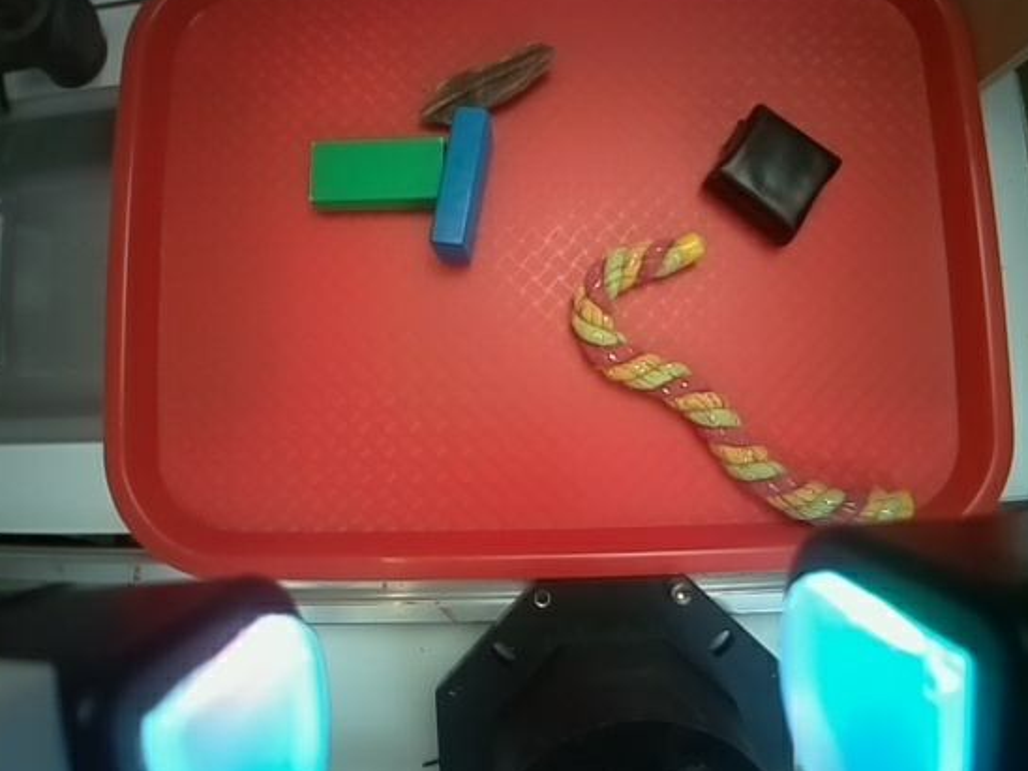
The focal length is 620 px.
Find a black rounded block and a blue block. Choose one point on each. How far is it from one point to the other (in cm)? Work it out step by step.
Black rounded block: pixel (773, 171), depth ~ 26.6 cm
Blue block: pixel (460, 184), depth ~ 25.7 cm
Difference across the image ~ 13.5 cm
Depth difference = 26.6 - 25.7 = 0.9 cm
Total distance = sqrt(difference across the image**2 + depth difference**2) = sqrt(13.5**2 + 0.9**2) = 13.5 cm
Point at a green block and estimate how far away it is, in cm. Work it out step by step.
Position in the image: (376, 171)
Opposite edges: (377, 139), (377, 209)
Apparent size = 209 - 139 = 70 px
Real size ~ 3.1 cm
Distance = focal length * real size / apparent size = 620 * 3.1 / 70 = 27.5 cm
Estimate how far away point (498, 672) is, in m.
0.246
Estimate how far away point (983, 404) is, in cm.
27.0
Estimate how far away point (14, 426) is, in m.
0.269
